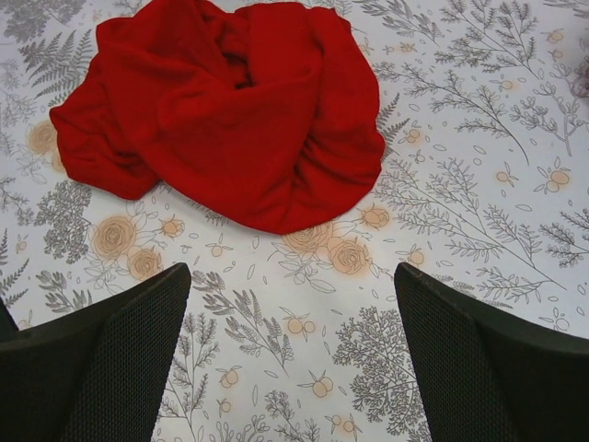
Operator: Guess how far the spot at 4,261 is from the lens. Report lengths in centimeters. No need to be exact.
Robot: 33cm
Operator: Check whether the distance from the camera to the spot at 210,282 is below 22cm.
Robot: no
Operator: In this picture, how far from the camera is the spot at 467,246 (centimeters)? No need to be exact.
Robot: 27cm
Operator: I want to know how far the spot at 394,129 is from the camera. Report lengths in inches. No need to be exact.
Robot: 12in
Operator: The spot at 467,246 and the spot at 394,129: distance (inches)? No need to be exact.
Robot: 5in
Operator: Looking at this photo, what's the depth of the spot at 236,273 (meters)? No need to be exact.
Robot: 0.29m
